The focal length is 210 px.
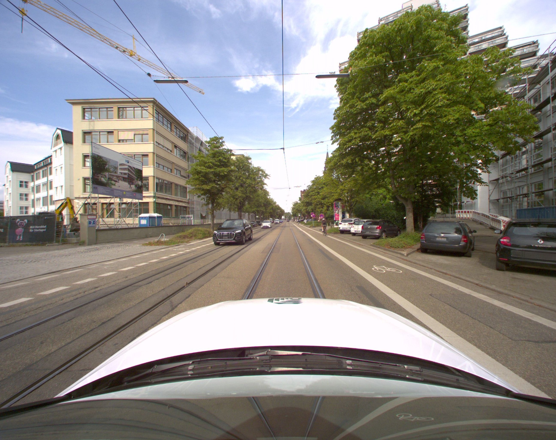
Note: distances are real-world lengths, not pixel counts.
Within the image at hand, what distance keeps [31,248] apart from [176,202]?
2943cm

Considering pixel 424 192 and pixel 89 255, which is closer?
pixel 89 255

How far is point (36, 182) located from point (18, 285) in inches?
3551

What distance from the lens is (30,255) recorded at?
976 centimetres

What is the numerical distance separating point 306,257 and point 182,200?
41.6m

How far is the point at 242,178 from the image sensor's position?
1375 inches

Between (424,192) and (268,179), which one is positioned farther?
(268,179)

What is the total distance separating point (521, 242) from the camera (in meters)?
5.71

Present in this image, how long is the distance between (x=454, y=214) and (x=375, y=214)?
10.9 meters

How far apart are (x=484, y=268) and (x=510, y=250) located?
0.86m

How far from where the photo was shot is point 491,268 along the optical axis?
6403 mm

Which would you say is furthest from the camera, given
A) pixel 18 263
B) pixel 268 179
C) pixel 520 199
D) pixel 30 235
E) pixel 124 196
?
pixel 268 179

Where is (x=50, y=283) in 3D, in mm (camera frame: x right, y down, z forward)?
(-5966, 1648, 5360)

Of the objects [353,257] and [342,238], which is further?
[342,238]

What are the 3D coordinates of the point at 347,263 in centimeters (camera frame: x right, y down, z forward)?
(226, 151, 720)

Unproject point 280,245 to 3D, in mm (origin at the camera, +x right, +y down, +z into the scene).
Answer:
(-69, 1562, 12121)

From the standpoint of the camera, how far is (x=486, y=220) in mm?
19342

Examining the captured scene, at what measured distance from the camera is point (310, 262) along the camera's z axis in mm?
7366

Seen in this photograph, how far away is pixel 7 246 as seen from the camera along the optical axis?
44.4 ft

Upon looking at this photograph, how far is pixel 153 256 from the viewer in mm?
9691

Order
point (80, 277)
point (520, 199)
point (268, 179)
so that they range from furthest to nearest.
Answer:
point (268, 179) > point (520, 199) > point (80, 277)

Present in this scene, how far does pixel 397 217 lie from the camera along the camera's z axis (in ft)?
74.3

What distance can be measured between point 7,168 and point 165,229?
90262 mm
